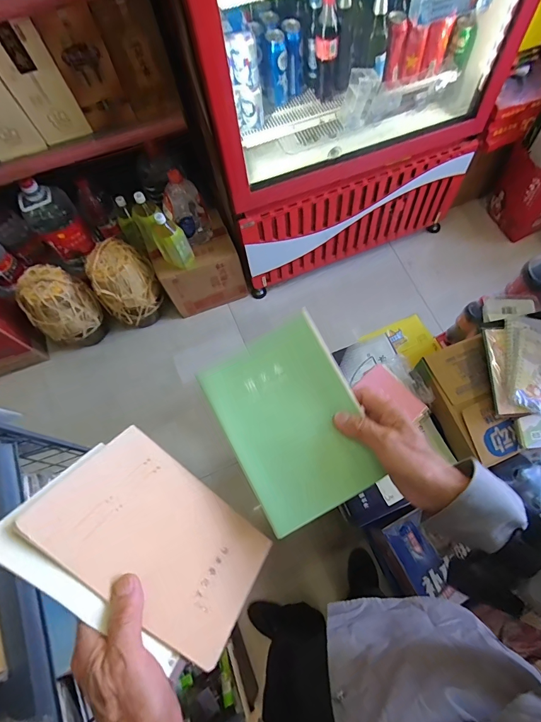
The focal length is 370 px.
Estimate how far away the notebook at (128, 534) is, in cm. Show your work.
Opposite edges: (29, 505), (222, 653)
Real span ≈ 23.5 cm
Span in the image = √((222 − 29)² + (653 − 505)²) = 243 px
Distance from the camera = focal length × real span ÷ span in the image = 370 × 23.5 ÷ 243 = 35.8 cm
